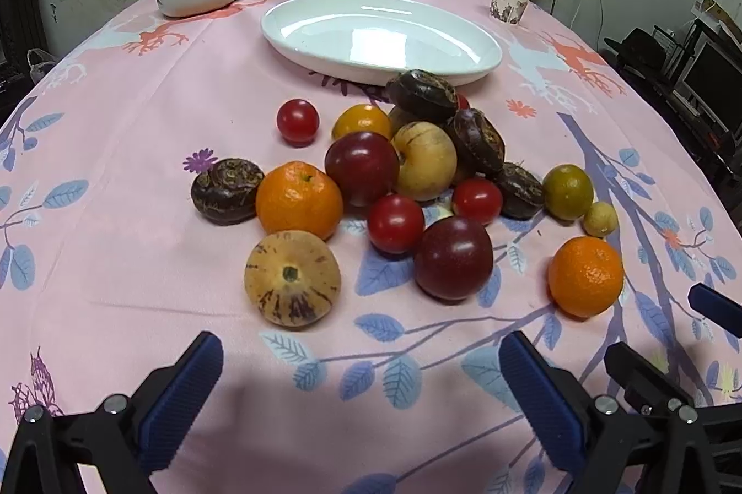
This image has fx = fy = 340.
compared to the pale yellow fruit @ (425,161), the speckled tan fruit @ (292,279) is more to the left in this shot.
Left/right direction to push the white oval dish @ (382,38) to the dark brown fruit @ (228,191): left.
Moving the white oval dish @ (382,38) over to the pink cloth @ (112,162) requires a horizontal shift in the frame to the left.
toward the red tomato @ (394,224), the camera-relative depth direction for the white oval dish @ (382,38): closer
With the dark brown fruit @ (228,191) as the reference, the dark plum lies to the right in the picture.
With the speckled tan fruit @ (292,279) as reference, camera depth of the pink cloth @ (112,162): farther.
